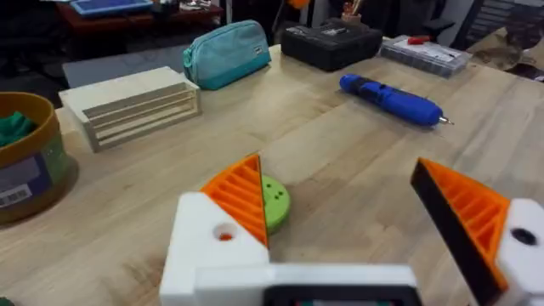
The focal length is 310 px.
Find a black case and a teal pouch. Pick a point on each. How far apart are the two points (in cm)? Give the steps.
Black case: pixel (331, 42), depth: about 71.9 cm
Teal pouch: pixel (227, 52), depth: about 63.2 cm
Gap across the image: about 23.5 cm
Depth gap = 71.9 - 63.2 = 8.7 cm
Total distance = sqrt(gap across the image^2 + depth gap^2) = sqrt(23.5^2 + 8.7^2) = 25.1 cm
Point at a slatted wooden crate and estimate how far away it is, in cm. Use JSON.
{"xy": [132, 104], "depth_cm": 48.5}
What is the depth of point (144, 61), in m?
1.352
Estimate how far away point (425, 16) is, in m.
2.046
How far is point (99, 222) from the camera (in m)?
0.352
